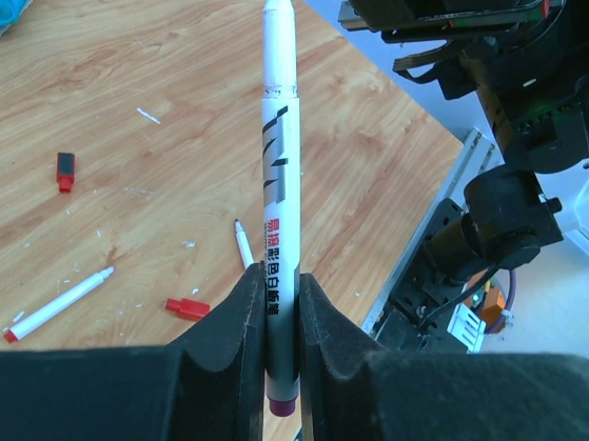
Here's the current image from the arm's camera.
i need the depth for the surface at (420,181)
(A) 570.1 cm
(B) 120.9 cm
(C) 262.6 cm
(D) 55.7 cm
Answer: D
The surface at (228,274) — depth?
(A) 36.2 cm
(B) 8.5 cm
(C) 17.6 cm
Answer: A
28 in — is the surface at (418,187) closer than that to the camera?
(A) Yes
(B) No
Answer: A
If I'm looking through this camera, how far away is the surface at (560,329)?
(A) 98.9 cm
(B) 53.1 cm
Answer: B
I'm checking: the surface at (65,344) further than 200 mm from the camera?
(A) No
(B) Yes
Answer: B
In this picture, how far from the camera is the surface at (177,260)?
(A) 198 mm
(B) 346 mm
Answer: B
